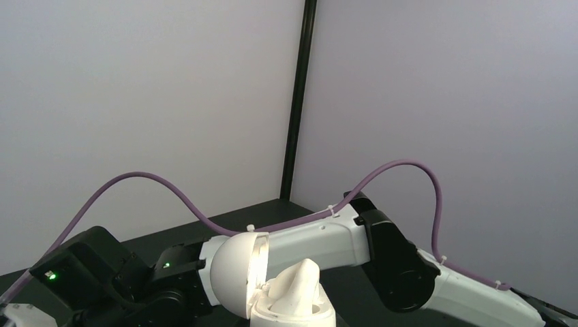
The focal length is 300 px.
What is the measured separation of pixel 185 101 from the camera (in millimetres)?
752

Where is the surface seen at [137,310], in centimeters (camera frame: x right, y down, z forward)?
(-14.7, 13.8, 28.0)

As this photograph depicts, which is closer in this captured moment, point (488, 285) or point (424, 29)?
point (488, 285)

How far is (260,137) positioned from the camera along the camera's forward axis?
98.8cm

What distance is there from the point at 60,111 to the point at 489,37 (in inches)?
36.80

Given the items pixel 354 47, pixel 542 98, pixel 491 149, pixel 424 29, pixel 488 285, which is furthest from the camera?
pixel 354 47

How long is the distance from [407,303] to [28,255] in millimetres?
704

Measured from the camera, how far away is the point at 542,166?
0.653 m

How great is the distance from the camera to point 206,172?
0.860 m

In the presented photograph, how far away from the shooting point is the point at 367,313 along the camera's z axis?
57.2cm

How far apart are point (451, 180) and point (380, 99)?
11.78 inches

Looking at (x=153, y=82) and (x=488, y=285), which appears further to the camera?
(x=153, y=82)

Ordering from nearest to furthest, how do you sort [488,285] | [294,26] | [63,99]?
[488,285] → [63,99] → [294,26]

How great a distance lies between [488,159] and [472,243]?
0.218 m

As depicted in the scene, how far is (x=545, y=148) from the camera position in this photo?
646 mm

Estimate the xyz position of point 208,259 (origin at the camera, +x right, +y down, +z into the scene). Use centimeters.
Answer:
(-8.6, 9.6, 30.4)

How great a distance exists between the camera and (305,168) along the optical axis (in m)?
1.094

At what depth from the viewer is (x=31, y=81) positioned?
522mm

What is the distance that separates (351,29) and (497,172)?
0.570 metres

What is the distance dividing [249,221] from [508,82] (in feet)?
2.492

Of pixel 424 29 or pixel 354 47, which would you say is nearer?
pixel 424 29

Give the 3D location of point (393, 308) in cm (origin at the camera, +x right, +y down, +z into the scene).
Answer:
(11.0, 15.4, 31.9)

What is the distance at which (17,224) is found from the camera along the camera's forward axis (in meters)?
0.560
